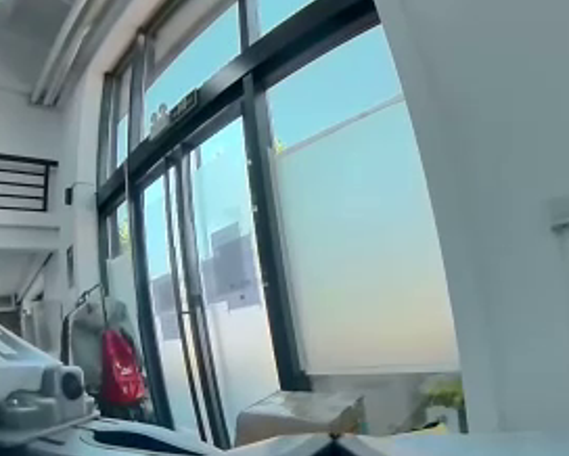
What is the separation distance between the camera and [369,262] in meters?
1.40

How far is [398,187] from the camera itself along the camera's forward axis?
1342mm

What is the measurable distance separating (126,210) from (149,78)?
1.45 meters

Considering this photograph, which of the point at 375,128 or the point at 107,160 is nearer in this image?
the point at 375,128

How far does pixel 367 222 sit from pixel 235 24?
1985 mm

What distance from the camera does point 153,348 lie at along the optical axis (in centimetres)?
249.5

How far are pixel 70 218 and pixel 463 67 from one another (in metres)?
3.95

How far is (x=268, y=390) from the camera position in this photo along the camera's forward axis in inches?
66.74

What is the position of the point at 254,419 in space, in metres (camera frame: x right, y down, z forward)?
(-0.144, 0.756, 1.122)

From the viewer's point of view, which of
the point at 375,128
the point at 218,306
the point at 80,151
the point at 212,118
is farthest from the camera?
the point at 80,151

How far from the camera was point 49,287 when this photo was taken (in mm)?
4040

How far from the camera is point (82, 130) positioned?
3592mm

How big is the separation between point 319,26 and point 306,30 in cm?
7.6

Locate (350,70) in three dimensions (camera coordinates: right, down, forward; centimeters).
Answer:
(32.5, -85.0, 160.0)

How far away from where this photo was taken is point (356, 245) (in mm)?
1454

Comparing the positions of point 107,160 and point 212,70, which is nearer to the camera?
point 212,70

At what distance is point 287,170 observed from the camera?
1780 millimetres

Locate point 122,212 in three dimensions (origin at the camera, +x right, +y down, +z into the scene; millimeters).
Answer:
(-1657, -190, 3164)

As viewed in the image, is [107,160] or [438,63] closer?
[438,63]

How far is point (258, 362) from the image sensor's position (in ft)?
5.77

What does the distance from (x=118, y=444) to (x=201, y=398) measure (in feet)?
7.12

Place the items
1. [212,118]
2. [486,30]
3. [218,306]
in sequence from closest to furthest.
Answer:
[486,30], [218,306], [212,118]

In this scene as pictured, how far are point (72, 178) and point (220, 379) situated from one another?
301.9 cm
